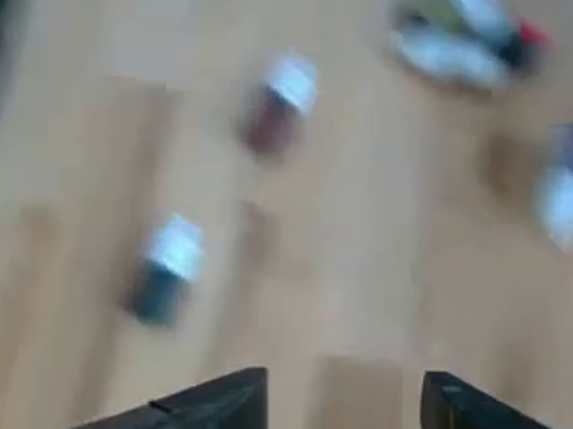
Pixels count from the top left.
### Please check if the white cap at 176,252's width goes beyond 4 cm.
No.

